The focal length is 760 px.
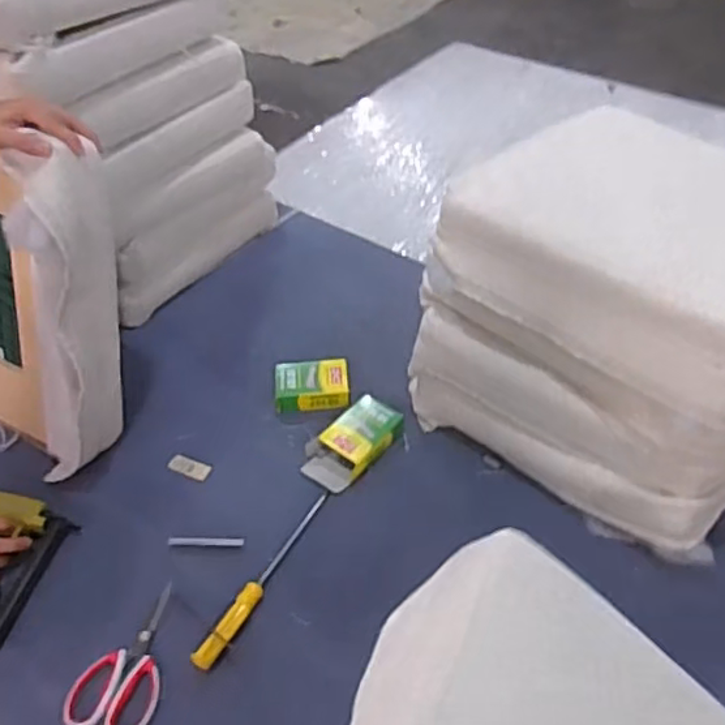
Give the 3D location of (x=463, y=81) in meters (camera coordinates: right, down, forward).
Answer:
(0.324, -0.901, 2.426)

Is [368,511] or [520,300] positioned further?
[368,511]

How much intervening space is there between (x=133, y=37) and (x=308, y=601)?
0.866m

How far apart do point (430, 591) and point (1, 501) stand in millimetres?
676

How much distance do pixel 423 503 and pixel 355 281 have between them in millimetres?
509

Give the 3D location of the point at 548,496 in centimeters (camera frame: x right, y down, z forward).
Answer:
(26.6, 19.1, 108.1)

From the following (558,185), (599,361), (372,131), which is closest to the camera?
(599,361)

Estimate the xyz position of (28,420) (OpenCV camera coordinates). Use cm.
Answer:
(-51.6, 8.9, 116.6)

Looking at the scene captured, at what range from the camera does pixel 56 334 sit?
3.219ft

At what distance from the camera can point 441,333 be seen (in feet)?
3.556

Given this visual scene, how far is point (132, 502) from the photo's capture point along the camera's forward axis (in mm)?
1074

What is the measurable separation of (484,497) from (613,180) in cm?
47.0

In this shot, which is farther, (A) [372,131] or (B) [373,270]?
(A) [372,131]

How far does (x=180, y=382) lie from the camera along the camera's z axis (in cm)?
125.3

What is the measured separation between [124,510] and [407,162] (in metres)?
1.400

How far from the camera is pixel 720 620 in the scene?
93.7 cm

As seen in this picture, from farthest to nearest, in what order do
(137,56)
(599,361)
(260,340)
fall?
(260,340), (137,56), (599,361)

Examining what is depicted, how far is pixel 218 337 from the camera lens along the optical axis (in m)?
1.340

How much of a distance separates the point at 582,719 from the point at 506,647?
8.8cm

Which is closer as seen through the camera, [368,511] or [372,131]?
[368,511]

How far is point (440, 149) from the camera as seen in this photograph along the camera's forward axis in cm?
214.1

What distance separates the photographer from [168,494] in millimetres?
1085

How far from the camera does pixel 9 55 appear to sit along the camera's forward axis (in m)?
1.009
